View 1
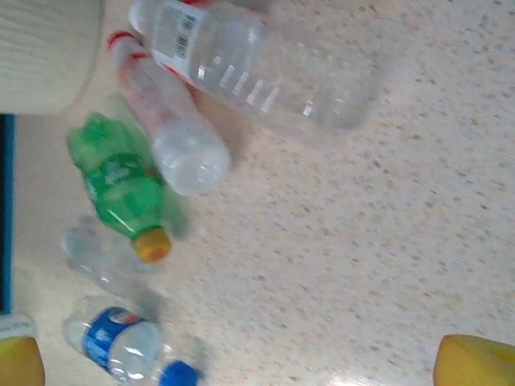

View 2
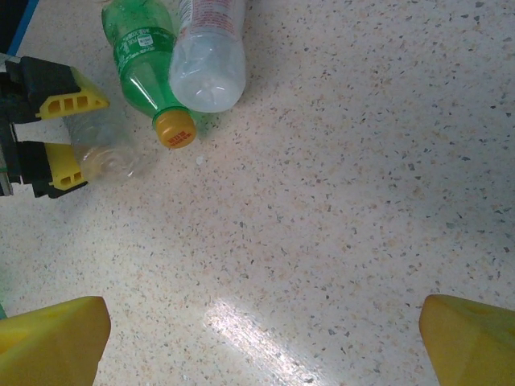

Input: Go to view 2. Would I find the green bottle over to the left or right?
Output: left
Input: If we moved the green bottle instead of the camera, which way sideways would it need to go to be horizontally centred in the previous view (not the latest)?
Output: right
